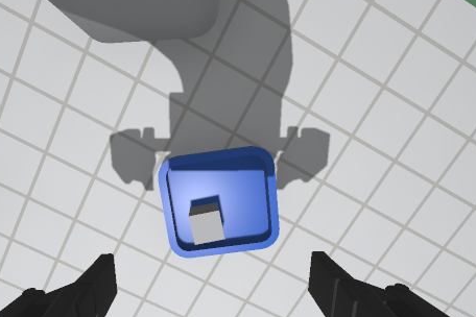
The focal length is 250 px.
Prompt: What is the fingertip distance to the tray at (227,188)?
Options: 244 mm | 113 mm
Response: 113 mm

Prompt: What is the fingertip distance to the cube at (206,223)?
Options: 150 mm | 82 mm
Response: 82 mm

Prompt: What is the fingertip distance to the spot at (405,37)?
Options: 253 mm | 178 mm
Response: 253 mm

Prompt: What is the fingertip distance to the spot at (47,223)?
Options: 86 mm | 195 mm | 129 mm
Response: 195 mm

